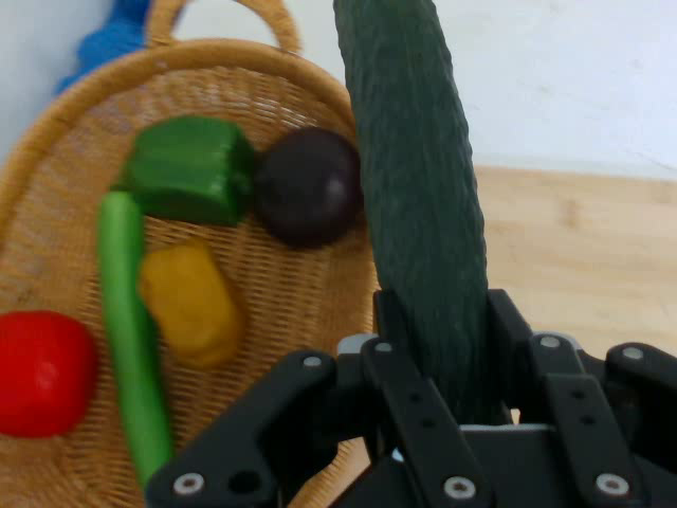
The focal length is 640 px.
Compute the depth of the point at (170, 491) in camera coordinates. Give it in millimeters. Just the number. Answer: 101
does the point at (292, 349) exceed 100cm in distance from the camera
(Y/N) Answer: N.
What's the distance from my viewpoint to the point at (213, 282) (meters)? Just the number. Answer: 0.404
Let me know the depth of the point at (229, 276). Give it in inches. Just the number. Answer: 18.0
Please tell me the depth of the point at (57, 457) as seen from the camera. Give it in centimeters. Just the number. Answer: 42.3
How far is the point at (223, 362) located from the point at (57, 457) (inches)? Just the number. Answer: 5.1
